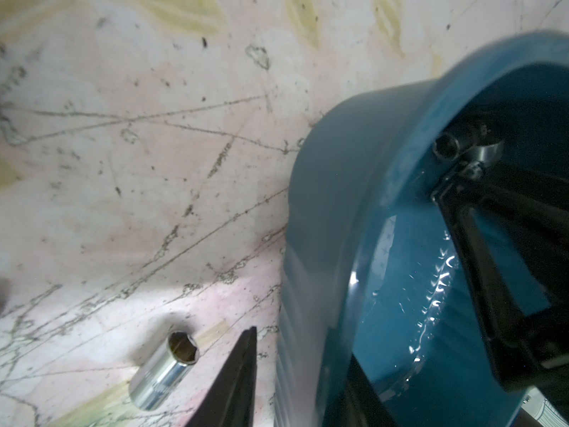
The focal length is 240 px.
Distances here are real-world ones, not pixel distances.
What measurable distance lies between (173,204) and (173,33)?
0.182ft

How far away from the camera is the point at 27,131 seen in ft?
0.24

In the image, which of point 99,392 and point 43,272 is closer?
point 43,272

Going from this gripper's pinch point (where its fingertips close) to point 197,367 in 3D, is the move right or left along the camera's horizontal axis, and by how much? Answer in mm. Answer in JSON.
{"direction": "left", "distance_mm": 48}

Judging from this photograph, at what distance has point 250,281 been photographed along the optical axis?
0.405ft

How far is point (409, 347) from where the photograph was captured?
0.623ft

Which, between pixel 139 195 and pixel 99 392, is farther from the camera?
pixel 99 392

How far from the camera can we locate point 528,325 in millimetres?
90

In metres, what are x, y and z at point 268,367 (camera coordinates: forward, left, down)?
(0.150, 0.009, 0.089)

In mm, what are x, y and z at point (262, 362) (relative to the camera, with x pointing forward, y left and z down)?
(147, 13, 84)

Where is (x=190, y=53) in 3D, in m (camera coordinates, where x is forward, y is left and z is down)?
(0.082, 0.032, -0.051)

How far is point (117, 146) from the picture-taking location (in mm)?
83

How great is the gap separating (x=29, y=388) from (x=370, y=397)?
132mm

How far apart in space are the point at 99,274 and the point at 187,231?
35 mm

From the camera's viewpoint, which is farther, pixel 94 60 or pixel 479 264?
pixel 479 264

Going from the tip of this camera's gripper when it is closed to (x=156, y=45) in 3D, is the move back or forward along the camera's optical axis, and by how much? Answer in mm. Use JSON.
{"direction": "back", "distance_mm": 19}

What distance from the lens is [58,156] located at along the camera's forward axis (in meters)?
0.08

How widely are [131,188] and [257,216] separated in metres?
0.05

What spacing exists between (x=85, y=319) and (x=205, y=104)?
9.3cm

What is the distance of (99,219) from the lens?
89mm

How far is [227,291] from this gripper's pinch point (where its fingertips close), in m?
0.04

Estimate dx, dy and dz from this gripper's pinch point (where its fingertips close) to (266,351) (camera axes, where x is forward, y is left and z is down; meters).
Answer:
(0.049, 0.013, 0.028)

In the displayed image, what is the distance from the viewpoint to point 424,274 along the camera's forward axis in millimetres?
167

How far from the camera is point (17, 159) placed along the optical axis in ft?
0.25

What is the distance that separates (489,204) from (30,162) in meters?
0.17
